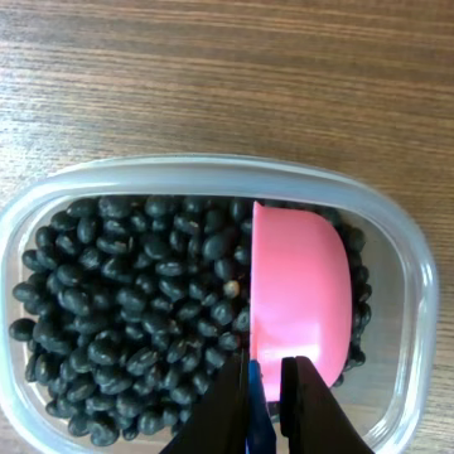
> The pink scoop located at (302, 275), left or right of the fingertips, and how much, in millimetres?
right 10 mm
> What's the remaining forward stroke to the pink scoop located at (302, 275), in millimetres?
approx. 44 mm
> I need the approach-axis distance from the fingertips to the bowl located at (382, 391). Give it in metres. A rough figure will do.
approx. 0.09 m
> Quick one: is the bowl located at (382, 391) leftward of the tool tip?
nope
